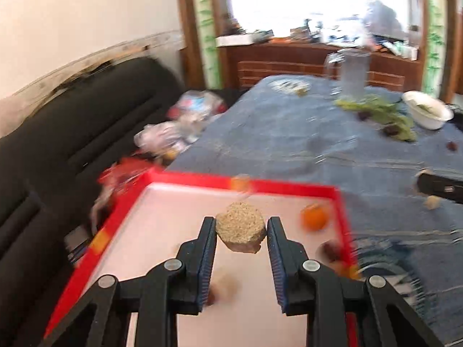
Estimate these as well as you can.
(1) Depth from the camera, the round slice at pixel column 241, row 228 as reference: is the red tray at pixel column 207, row 179 farther or closer?
Solution: farther
(2) Robot gripper fingers open to 2 inches: is the round slice at pixel column 241, row 228 narrow enough to fit between them?
Solution: Yep.
